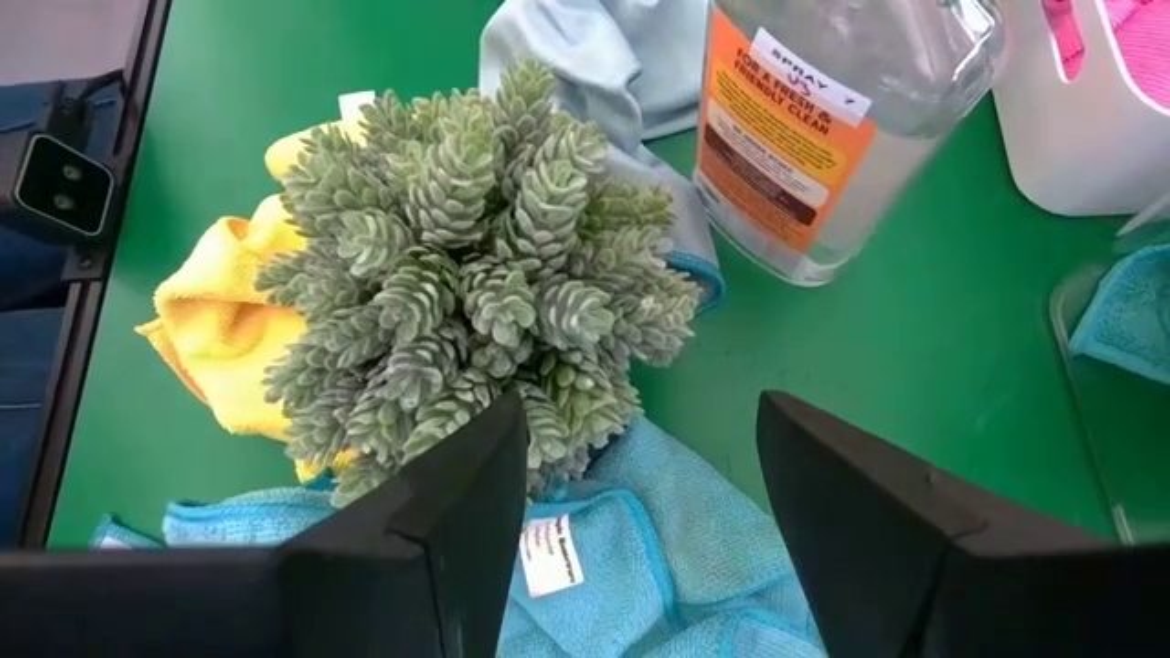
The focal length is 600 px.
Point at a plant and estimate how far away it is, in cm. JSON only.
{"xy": [478, 282], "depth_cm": 16.3}
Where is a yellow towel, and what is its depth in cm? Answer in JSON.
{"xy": [222, 331], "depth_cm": 25.6}
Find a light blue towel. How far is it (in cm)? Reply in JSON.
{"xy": [618, 46], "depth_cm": 28.3}
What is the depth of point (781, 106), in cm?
18.6
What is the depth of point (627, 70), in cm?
27.7
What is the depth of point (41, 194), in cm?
30.7
